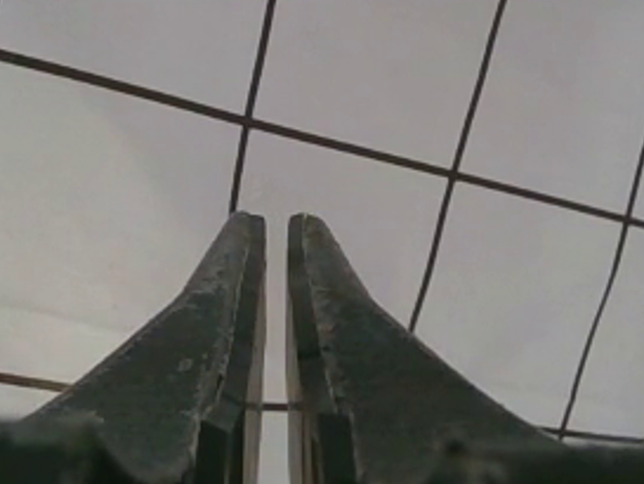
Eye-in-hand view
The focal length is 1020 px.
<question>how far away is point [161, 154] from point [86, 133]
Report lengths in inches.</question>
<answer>0.9</answer>
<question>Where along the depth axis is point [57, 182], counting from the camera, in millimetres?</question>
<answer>268</answer>
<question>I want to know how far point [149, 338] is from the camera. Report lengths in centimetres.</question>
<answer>9.6</answer>
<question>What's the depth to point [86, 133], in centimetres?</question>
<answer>26.8</answer>
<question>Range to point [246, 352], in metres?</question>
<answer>0.096</answer>
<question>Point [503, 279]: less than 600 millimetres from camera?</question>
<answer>yes</answer>
